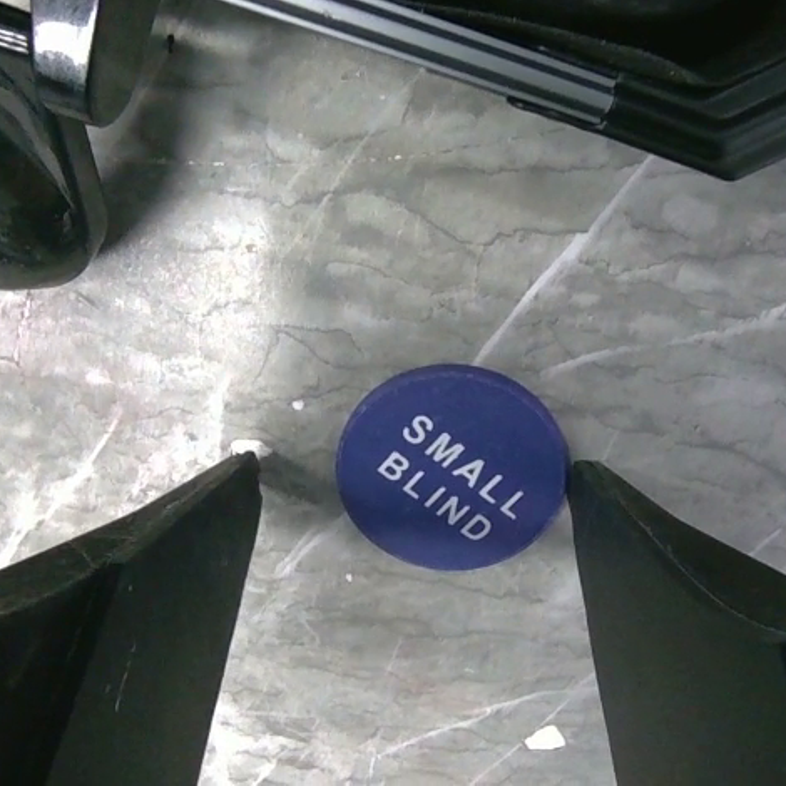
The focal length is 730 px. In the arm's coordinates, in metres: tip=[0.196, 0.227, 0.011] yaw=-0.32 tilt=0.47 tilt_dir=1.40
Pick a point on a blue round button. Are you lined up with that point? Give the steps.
Blue round button: pixel (454, 452)
Spot straight below the gripper: (411, 472)
Gap right in the picture ≈ 0.009 m
Gap up in the picture ≈ 0.005 m
Picture right, in the arm's axes = (cos(yaw), sin(yaw)) = (cos(-0.32), sin(-0.32)) = (0.949, -0.315)
Picture up, in the arm's axes = (-sin(yaw), cos(yaw)) = (0.315, 0.949)
Move = gap right × picture right + gap up × picture up = 0.009 × (0.949, -0.315) + 0.005 × (0.315, 0.949) = (0.010, 0.002) m
New position = tip + move = (0.196, 0.227) + (0.010, 0.002) = (0.206, 0.229) m
Distance to move = √(0.010² + 0.002²) = 0.010 m
Lined up (within 0.02 m)? 0.010 < 0.02, so yes
